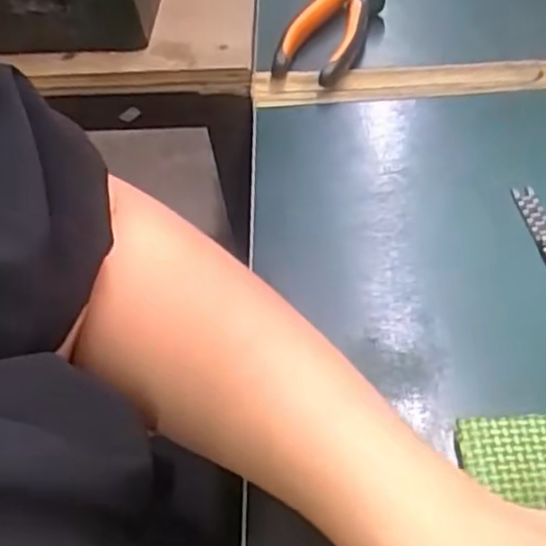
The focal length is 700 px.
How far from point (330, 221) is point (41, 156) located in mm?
196

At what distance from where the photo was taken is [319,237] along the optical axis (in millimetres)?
418

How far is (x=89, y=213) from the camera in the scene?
27.0cm

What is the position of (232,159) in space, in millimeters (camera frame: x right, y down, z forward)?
(-32, -94, 576)

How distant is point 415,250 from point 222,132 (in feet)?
0.766

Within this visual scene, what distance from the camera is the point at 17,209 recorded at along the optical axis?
25.1 centimetres

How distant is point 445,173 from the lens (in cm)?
42.9

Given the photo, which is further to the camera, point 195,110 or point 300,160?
point 195,110

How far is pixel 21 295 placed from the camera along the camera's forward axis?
9.50 inches

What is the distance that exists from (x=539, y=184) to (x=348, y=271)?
135 millimetres

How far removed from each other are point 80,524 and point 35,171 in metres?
0.123

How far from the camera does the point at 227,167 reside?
58.0 centimetres

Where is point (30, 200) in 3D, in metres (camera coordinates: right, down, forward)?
(-0.085, -0.026, 0.256)

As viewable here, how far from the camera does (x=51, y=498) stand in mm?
218

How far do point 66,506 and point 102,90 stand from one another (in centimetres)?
40.4

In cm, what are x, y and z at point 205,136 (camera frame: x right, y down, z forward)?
(-5.4, -11.3, 57.5)

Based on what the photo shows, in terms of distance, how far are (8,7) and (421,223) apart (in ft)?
1.175

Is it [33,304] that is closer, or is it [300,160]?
[33,304]

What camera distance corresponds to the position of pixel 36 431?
0.727 ft

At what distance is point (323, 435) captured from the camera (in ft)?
0.805

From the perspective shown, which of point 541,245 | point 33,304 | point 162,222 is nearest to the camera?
point 33,304

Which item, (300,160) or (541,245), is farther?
(300,160)

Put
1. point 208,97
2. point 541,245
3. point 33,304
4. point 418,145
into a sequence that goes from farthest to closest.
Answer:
point 208,97, point 418,145, point 541,245, point 33,304
